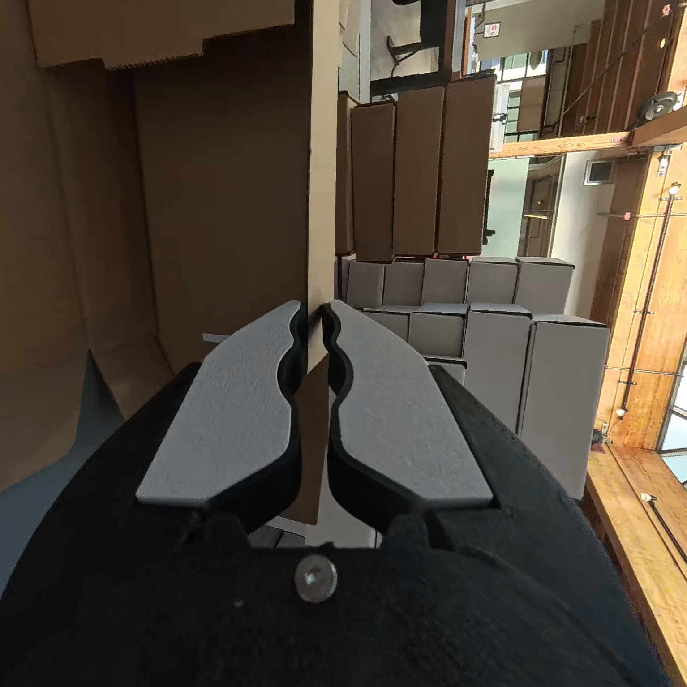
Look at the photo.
> What is the depth value of the spot at pixel [579, 432]?
About 33.1cm.
> Range to the spot at pixel [134, 90]?
About 15.5cm.
> Find the depth of the spot at pixel [239, 264].
About 16.4cm.
> What's the straight distance from the spot at pixel [125, 116] over to the spot at pixel [275, 494]?
About 18.2cm.
> Which one is farther, camera-wise: the spot at pixel [652, 100] or the spot at pixel [403, 329]?
The spot at pixel [652, 100].
> In the actual world, the spot at pixel [652, 100] is how far from the spot at pixel [403, 329]?
About 656.1cm.
> What's the range from the camera to the spot at pixel [125, 116]?
About 15.5cm.
> Tell me if the spot at pixel [275, 494] is beyond 4cm from the camera. (yes/no)
Yes.
